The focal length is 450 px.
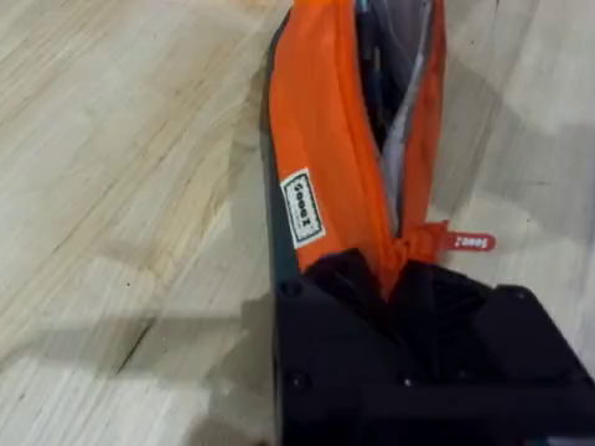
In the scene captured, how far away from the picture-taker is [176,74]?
298 millimetres

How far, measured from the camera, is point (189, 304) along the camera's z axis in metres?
0.24

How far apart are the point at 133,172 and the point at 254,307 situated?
0.357 feet

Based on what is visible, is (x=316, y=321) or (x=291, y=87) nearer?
(x=316, y=321)

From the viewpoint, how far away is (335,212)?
192mm

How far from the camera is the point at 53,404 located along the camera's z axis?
21.2cm

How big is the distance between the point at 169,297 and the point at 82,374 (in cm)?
5.7

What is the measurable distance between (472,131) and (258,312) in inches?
8.04

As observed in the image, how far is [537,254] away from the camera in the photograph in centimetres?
30.6

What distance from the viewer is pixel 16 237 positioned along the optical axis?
9.32 inches

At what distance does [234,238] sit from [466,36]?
254mm

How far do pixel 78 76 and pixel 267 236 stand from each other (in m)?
0.16

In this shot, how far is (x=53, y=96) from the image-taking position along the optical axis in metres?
0.27

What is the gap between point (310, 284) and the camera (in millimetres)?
156

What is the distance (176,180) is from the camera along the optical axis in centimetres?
27.0

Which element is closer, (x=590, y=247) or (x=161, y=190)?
(x=161, y=190)

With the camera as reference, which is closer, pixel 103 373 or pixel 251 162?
pixel 103 373

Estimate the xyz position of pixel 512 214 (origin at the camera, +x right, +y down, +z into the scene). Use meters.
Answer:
(0.143, -0.005, 0.313)

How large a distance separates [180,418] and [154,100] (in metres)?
0.19

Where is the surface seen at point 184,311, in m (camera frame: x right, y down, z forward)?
(-0.062, 0.048, 0.242)

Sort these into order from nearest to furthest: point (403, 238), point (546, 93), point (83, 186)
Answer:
point (403, 238) < point (83, 186) < point (546, 93)

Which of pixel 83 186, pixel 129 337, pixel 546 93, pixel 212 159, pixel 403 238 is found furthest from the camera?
pixel 546 93

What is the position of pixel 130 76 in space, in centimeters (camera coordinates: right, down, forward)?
(-10.9, -9.6, 29.0)
